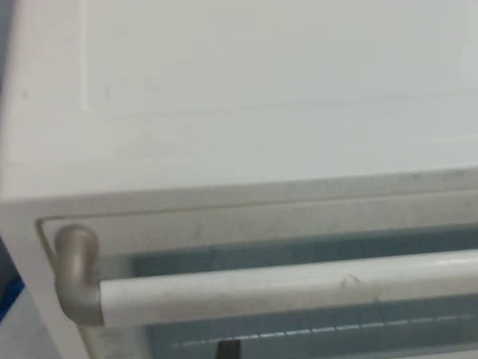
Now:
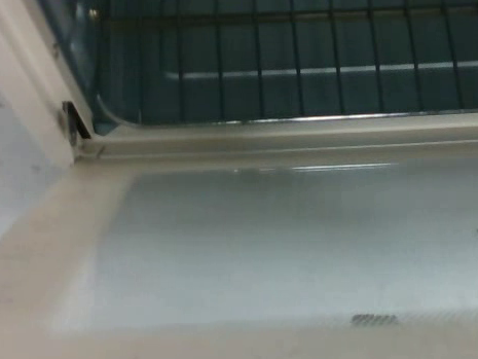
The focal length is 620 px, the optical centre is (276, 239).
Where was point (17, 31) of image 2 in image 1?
[98, 346]
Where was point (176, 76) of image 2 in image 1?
[178, 342]
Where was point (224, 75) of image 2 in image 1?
[211, 338]
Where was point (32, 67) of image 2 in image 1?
out of view
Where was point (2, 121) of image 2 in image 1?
out of view
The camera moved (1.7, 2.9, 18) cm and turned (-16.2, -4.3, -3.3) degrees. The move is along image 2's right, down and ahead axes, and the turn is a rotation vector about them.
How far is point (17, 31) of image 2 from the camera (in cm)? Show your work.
Match in image 1: (98, 346)
Lens distortion: small
Without the rotation = (98, 346) rotated by (16.2, 4.3, 3.3) degrees = (148, 160)
Disparity in x = 148 - 17 = 131 px
Pixels from centre = 148 - 276 = -128 px
Depth = (focal length * move right - pixels from centre * move ahead) / disparity = (620 * 1.7 - (-128) * 18) / 131 = (1054 - (-2304)) / 131 = 3358 / 131 = 25.6 cm
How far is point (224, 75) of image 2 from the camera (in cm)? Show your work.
Match in image 1: (211, 338)
Lens distortion: small
Without the rotation = (211, 338) rotated by (16.2, 4.3, 3.3) degrees = (258, 159)
Disparity in y = 159 - 75 = 84 px
Pixels from centre = 159 - 239 = -80 px
Depth = (focal length * move down - pixels from centre * move ahead) / disparity = (620 * 2.9 - (-80) * 18) / 84 = (1798 - (-1440)) / 84 = 3238 / 84 = 38.5 cm
